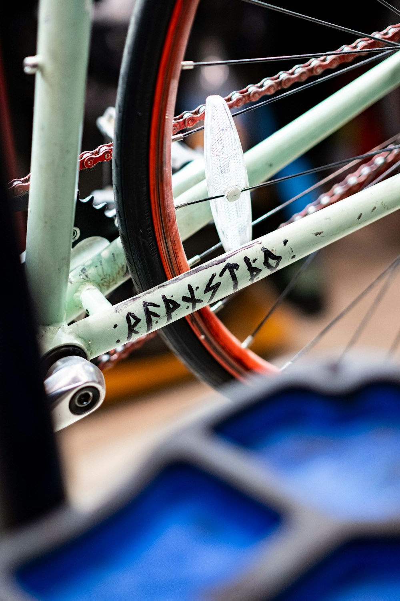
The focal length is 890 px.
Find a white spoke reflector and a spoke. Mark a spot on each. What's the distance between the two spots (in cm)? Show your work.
White spoke reflector: at (227, 176), depth ≈ 53.9 cm
Spoke: at (297, 89), depth ≈ 55.7 cm
Difference across the image ≈ 7.2 cm
Depth difference = 55.7 - 53.9 = 1.8 cm
Straight-line distance = √(difference across the image² + depth difference²) = √(7.2² + 1.8²) = 7.4 cm
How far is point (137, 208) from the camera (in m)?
0.534
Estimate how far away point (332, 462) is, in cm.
53.7
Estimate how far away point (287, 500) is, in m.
0.475
